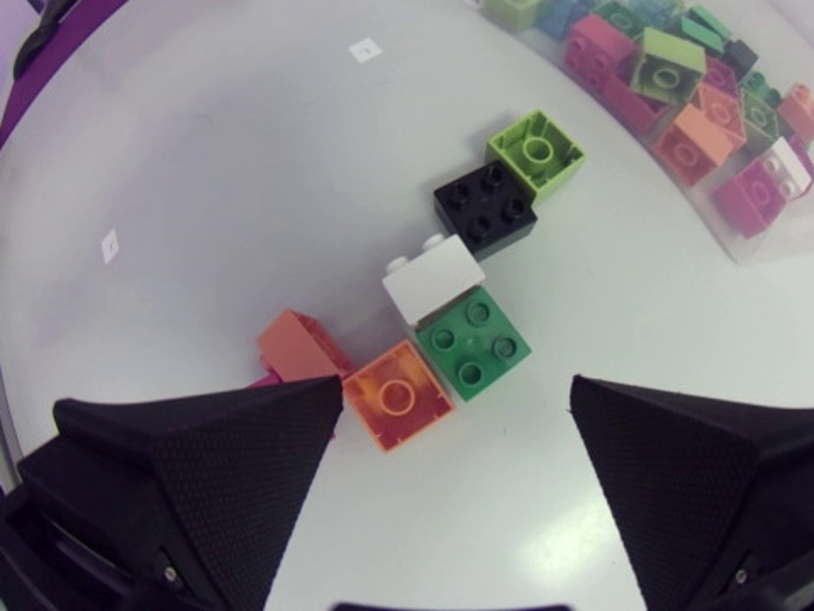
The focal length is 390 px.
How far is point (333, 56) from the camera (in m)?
0.19
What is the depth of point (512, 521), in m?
0.14
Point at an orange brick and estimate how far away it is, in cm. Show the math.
Pixel: (395, 394)
Edges: (372, 360), (420, 430)
Apparent size = √((420 − 372)² + (430 − 360)²) = 85 px
Real size ≈ 3.1 cm
Depth = focal length × real size / apparent size = 390 × 3.1 / 85 = 14.2 cm
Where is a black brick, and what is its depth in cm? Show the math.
Pixel: (485, 204)
Edges: (466, 173), (506, 240)
Apparent size = √((506 − 466)² + (240 − 173)²) = 78 px
Real size ≈ 3.2 cm
Depth = focal length × real size / apparent size = 390 × 3.2 / 78 = 16.0 cm
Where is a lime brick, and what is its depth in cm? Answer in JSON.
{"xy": [536, 150], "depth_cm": 16.2}
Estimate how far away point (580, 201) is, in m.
0.17
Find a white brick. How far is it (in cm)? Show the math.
Pixel: (434, 275)
Edges: (392, 302), (469, 252)
Apparent size = √((469 − 392)² + (302 − 252)²) = 92 px
Real size ≈ 3.2 cm
Depth = focal length × real size / apparent size = 390 × 3.2 / 92 = 13.6 cm
